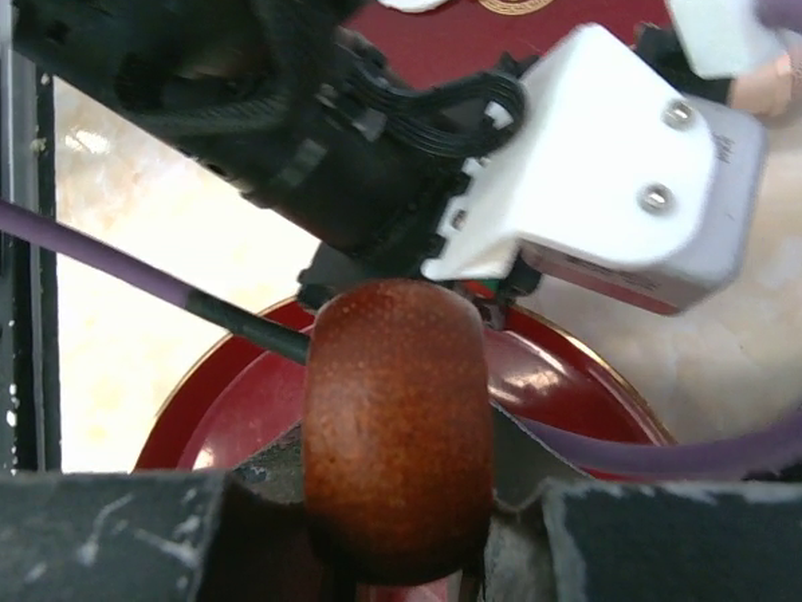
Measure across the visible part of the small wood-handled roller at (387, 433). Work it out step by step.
True span ≈ 2.2 cm
Edges: (303, 435), (491, 431)
Apparent span = √((491 - 303)² + (435 - 431)²) = 188 px
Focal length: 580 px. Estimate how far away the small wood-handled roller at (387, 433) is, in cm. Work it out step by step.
Distance from the camera = focal length × true span / apparent span = 580 × 2.2 / 188 = 6.8 cm
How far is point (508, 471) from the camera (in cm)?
7.8
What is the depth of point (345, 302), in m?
0.075
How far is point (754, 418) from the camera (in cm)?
24.4
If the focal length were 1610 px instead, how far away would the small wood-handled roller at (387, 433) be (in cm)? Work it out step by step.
Distance from the camera = focal length × true span / apparent span = 1610 × 2.2 / 188 = 18.8 cm
